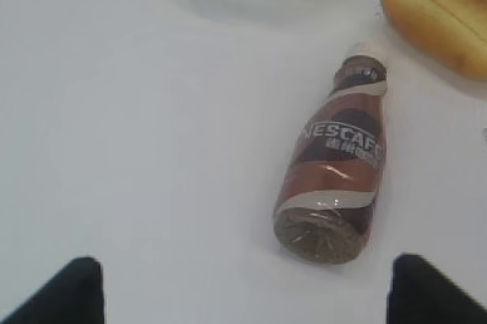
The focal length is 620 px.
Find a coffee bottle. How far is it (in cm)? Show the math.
Pixel: (326, 201)
Opposite edges: (297, 139), (382, 167)
Apparent span = sqrt((382 - 297)^2 + (167 - 139)^2) = 89 px
Physical span: about 5.4 cm
Distance = focal length * physical span / apparent span = 620 * 5.4 / 89 = 37.6 cm
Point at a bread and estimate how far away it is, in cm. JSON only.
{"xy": [452, 13], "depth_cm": 44.7}
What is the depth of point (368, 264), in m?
0.385
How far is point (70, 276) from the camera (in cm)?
10.7
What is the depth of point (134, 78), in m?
0.488
